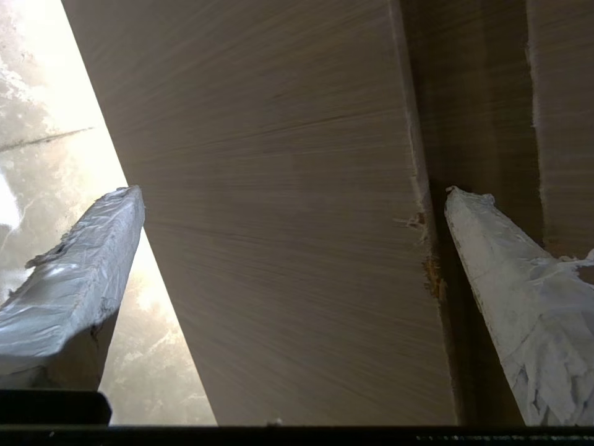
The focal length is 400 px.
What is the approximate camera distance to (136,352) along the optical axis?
0.538 m

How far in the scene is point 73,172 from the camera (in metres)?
0.477

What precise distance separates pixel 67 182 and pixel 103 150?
0.061m

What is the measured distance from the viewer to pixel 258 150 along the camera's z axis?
0.537 ft

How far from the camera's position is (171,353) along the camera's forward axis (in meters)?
0.575

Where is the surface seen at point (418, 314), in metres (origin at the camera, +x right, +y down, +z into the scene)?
(0.040, 0.031, 0.137)

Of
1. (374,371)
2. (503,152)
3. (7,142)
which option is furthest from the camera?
(7,142)

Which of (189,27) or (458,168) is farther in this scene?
(189,27)

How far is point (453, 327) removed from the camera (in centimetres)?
13.6

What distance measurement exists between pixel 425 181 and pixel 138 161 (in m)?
0.207

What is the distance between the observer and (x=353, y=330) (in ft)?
0.533

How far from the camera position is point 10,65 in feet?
1.396

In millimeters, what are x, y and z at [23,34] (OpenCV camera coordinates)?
(-316, -218, 432)

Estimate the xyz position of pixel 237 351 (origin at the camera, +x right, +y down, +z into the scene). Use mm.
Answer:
(-38, 82, 252)

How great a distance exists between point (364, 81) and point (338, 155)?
26 mm

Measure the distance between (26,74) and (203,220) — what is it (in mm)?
380

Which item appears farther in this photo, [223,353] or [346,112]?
[223,353]

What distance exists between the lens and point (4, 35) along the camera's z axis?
1.377ft

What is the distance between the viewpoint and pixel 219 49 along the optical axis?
0.523 feet

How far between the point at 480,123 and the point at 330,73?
0.046 meters

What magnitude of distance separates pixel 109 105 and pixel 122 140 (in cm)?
2.5

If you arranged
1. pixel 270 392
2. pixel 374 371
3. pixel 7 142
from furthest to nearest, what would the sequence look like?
pixel 7 142, pixel 270 392, pixel 374 371
